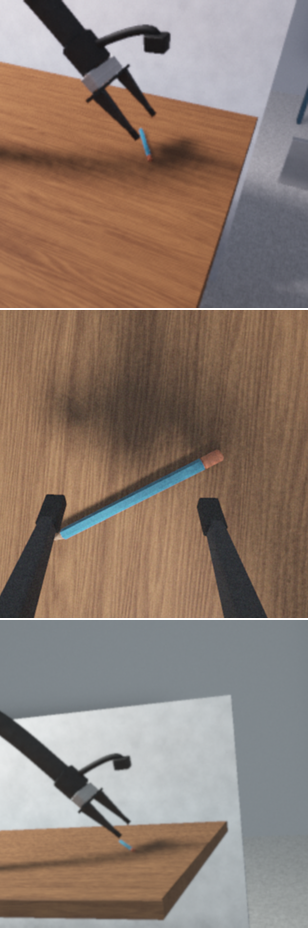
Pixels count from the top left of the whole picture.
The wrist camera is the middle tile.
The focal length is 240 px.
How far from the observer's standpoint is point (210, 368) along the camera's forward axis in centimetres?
16.8

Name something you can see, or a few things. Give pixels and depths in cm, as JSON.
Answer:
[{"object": "pencil", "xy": [140, 495], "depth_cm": 16.1}]

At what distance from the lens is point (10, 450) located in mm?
181

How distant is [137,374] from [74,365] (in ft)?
0.161

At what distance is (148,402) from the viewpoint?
171 millimetres

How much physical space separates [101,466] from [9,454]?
0.076m

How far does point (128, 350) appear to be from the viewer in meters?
0.174

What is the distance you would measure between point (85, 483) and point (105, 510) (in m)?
0.026

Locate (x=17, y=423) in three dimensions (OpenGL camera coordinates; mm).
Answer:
(-106, 31, -181)

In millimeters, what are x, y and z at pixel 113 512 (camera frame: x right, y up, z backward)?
(-27, -33, -163)

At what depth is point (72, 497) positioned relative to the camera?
17.4 centimetres

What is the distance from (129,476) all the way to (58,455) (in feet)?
0.184

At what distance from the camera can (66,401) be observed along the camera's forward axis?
0.178m

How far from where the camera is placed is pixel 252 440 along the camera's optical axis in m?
0.163

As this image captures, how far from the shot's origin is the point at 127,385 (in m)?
0.173
